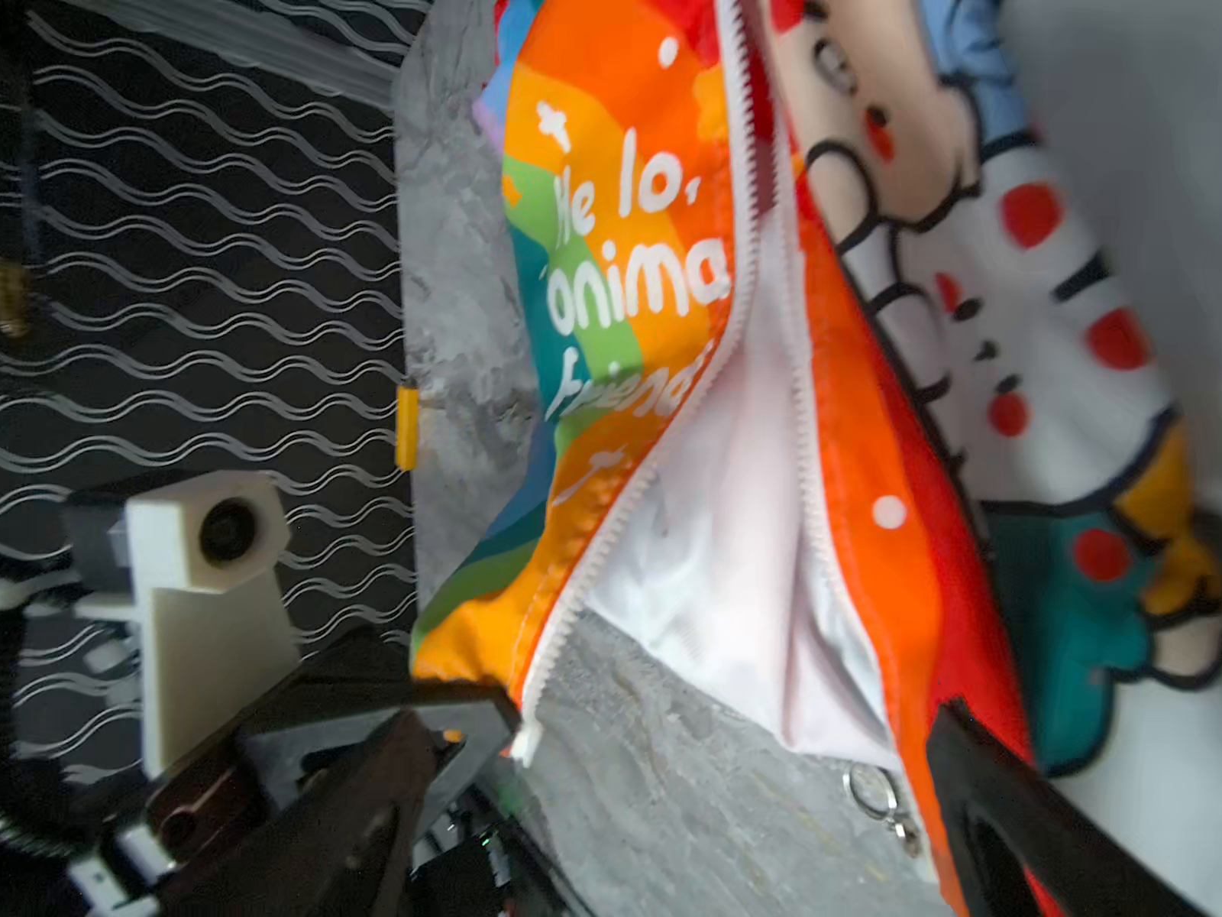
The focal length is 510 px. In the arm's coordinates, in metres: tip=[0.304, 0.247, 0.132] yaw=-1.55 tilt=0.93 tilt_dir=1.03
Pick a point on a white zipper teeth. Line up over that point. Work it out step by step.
White zipper teeth: at (535, 673)
Going straight down, the gripper lands at: (885, 624)
Offset right in the image ≈ -0.077 m
Offset up in the image ≈ -0.018 m
Image right, in the arm's axes = (cos(yaw), sin(yaw)) = (cos(-1.55), sin(-1.55)) = (0.021, -1.000)
Image up, in the arm's axes = (-sin(yaw), cos(yaw)) = (1.000, 0.021)
Move = offset right × image right + offset up × image up = -0.077 × (0.021, -1.000) + (-0.018) × (1.000, 0.021) = (-0.020, 0.077) m
New position = tip + move = (0.304, 0.247) + (-0.020, 0.077) = (0.284, 0.324) m
Length of the move = √((-0.020)² + 0.077²) = 0.080 m
Already lined up (within 0.02 m)? 0.080 ≥ 0.02, so no
